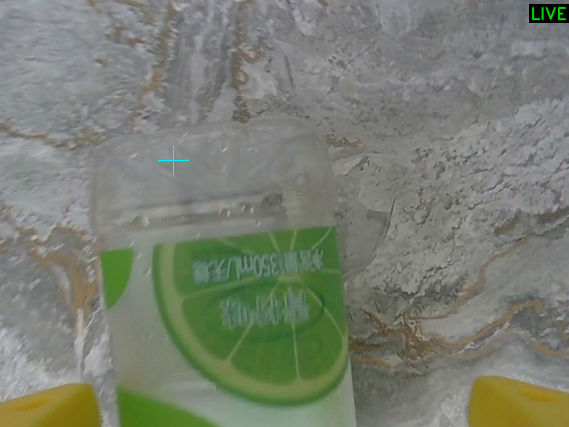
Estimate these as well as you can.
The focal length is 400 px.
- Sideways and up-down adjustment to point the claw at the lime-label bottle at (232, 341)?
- The planar move that aligns the end effector with the lime-label bottle at (232, 341) is 1.0 centimetres left and 2.1 centimetres up.
